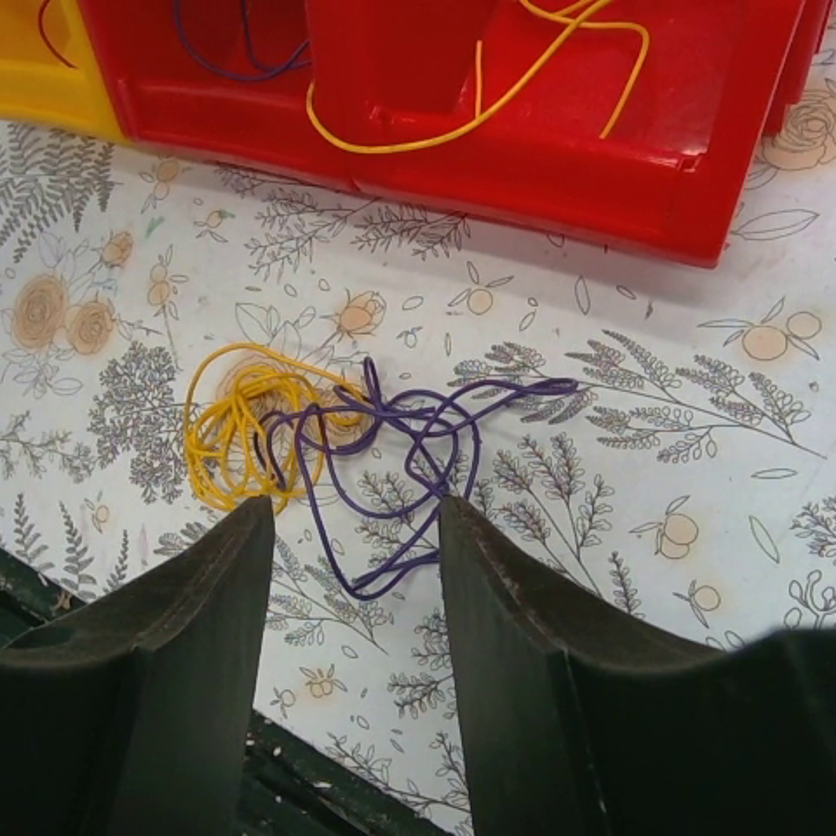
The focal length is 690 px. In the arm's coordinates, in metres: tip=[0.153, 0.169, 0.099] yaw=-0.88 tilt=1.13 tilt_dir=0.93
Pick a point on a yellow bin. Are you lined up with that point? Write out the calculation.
Yellow bin: pixel (9, 70)
Going straight down, the gripper lands at: (478, 532)
Offset right in the picture: about -0.205 m
Offset up in the picture: about 0.216 m
Picture right, in the arm's axes = (cos(yaw), sin(yaw)) = (cos(-0.88), sin(-0.88)) = (0.637, -0.771)
Picture up, in the arm's axes = (-sin(yaw), cos(yaw)) = (0.771, 0.637)
Move = offset right * picture right + offset up * picture up = -0.205 * (0.637, -0.771) + 0.216 * (0.771, 0.637) = (0.036, 0.296) m
Target = tip + move = (0.153, 0.169) + (0.036, 0.296) = (0.189, 0.465) m
Distance to move = sqrt(0.036^2 + 0.296^2) = 0.298 m
Lined up (within 0.02 m)? 0.298 >= 0.02, so no
